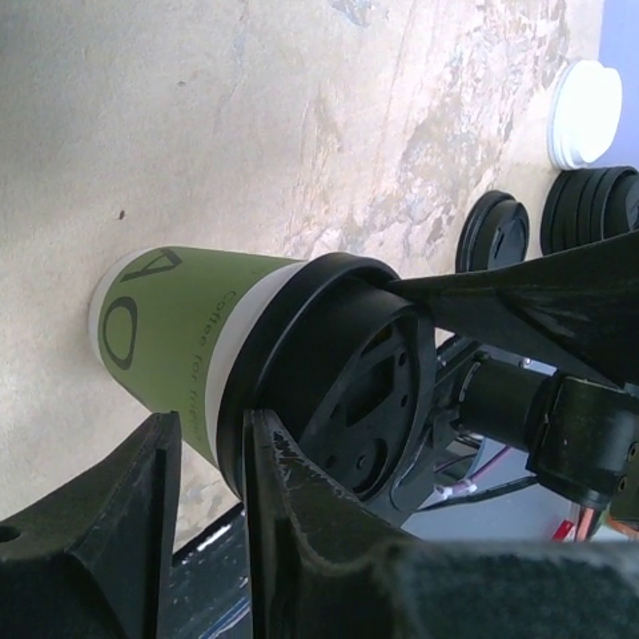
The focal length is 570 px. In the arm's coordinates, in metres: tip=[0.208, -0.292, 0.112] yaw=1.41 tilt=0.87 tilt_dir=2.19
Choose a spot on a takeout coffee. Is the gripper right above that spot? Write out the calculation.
Takeout coffee: pixel (184, 333)
Where the gripper would land: (47, 331)
Error right in the image ≈ 0.014 m
Error up in the image ≈ 0.013 m
Image right, in the arm's axes = (cos(yaw), sin(yaw)) = (cos(1.41), sin(1.41)) = (0.160, 0.987)
Image up, in the arm's axes = (-sin(yaw), cos(yaw)) = (-0.987, 0.160)
Move = error right × image right + error up × image up = 0.014 × (0.160, 0.987) + 0.013 × (-0.987, 0.160) = (-0.011, 0.016) m
New position = tip + move = (0.208, -0.292) + (-0.011, 0.016) = (0.197, -0.276) m
Distance to move = √((-0.011)² + 0.016²) = 0.019 m
Lined up (within 0.02 m)? 0.019 < 0.02, so yes
